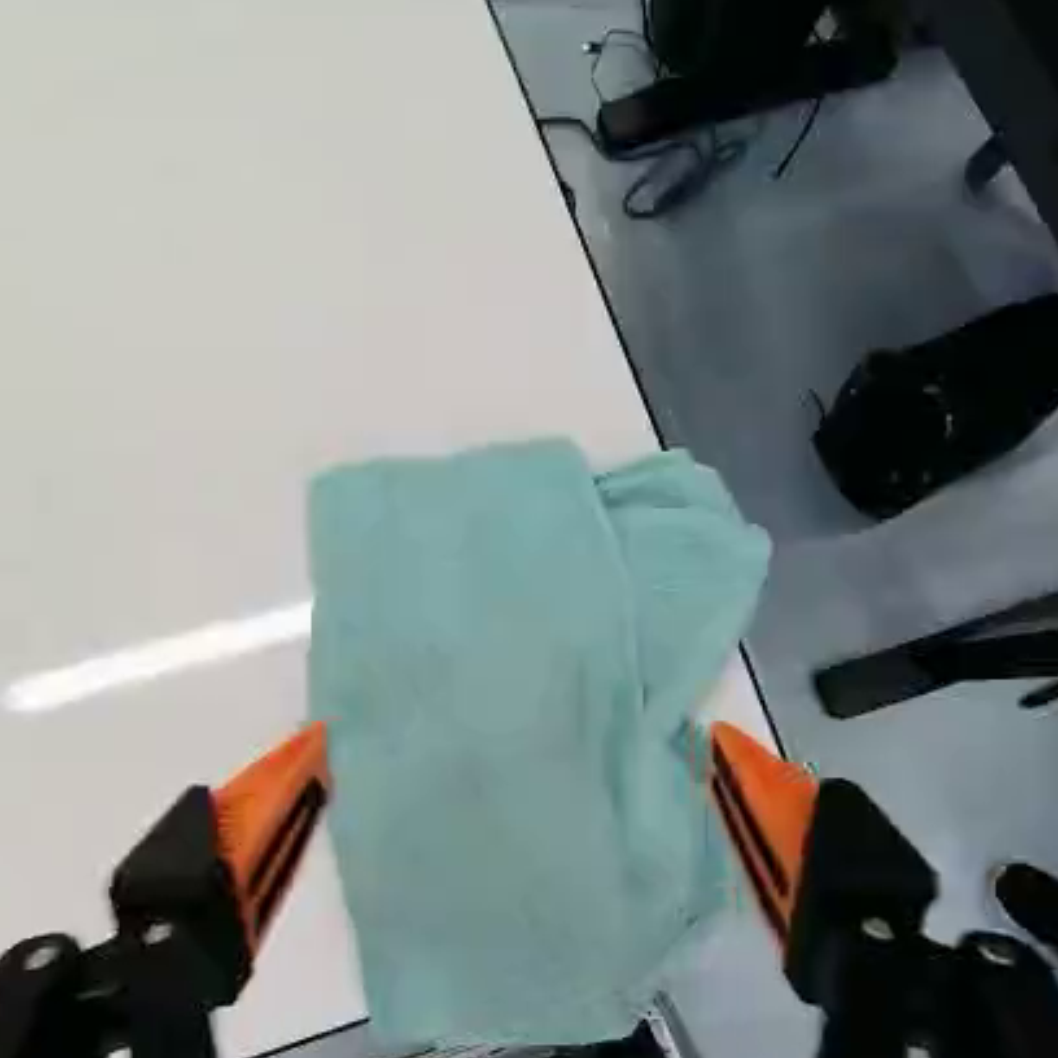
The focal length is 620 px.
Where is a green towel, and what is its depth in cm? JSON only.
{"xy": [530, 621], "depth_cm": 25.2}
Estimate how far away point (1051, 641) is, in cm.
76.5
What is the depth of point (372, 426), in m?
0.296
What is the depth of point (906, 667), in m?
1.024
